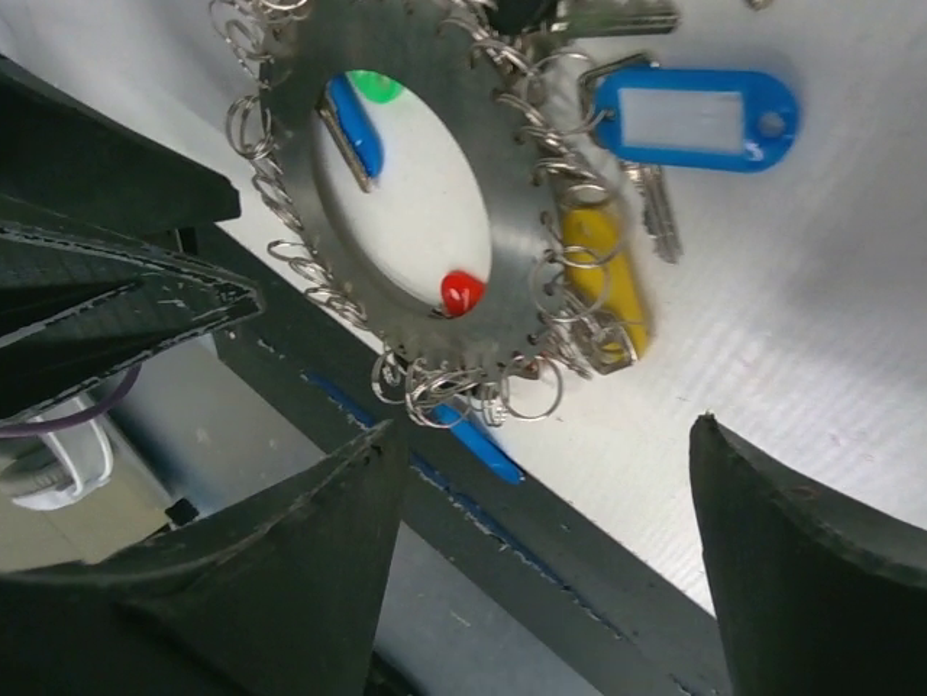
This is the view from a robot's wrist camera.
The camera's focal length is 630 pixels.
### Measuring the gap starting at the green tag seen at (378, 87) and ending at the gripper, which direction would the ruler point, from the camera's view, right or left?
Right

### To place a cup beside the blue tag seen at (703, 119) on the side away from the green tag seen at (378, 87), should it go right or left of the blue tag seen at (703, 119) in the image?
Right

### If I drag the red key seen at (459, 283) straight away from the silver key seen at (643, 173), which way does it move in the image, right or left?
Left

### Trading the positions of the red key seen at (459, 283) and the blue tag seen at (703, 119), which of them, the red key seen at (459, 283) or the blue tag seen at (703, 119), moves to the right?
The red key

